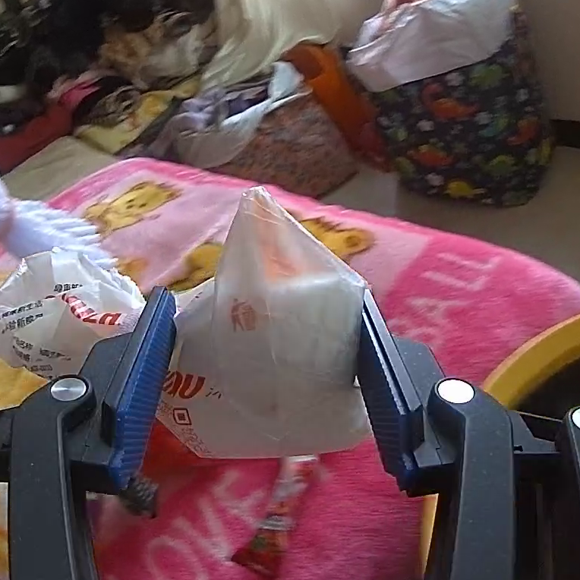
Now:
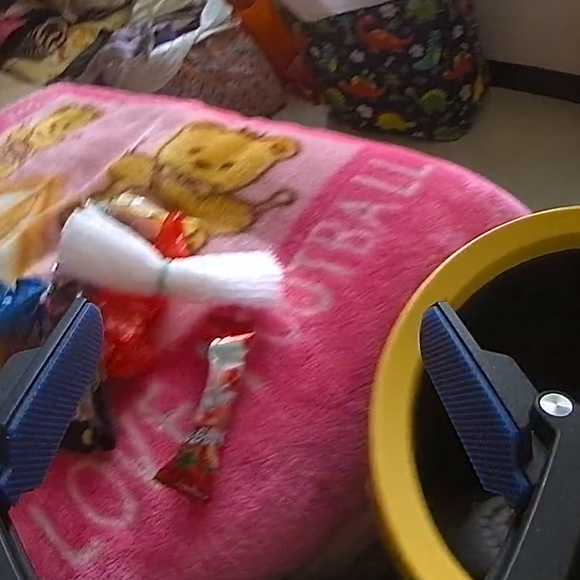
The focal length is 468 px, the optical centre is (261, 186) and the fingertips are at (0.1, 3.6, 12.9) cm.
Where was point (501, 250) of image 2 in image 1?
[562, 347]
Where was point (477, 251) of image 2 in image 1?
[539, 349]
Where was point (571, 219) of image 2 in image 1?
out of view
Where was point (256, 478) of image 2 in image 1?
[319, 558]
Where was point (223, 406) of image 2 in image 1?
[295, 496]
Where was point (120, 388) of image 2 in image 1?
[200, 474]
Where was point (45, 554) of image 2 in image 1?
out of view
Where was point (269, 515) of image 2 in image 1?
out of view
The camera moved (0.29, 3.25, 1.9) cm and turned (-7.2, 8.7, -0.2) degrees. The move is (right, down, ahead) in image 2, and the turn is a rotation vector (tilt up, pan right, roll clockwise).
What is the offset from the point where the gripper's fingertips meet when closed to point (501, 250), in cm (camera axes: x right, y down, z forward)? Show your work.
Match in image 1: (562, 347)
Lens distortion: too large to triangulate
Depth ≈ 25.3 cm
Right of the camera ≈ 14.4 cm
Down from the camera ≈ 3.9 cm
From the fingertips = (right, down, depth) - fingertips = (14.4, 3.9, 25.3) - (0.1, 3.6, 12.9) = (14.3, 0.3, 12.4) cm
Between the fingers? no
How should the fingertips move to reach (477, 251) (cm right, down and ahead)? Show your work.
Match in image 1: (539, 349)
Lens distortion: too large to triangulate
Depth ≈ 25.4 cm
Right of the camera ≈ 12.8 cm
Down from the camera ≈ 3.9 cm
From the fingertips = (right, down, depth) - fingertips = (12.8, 3.9, 25.4) - (0.1, 3.6, 12.9) = (12.7, 0.3, 12.5) cm
Between the fingers? no
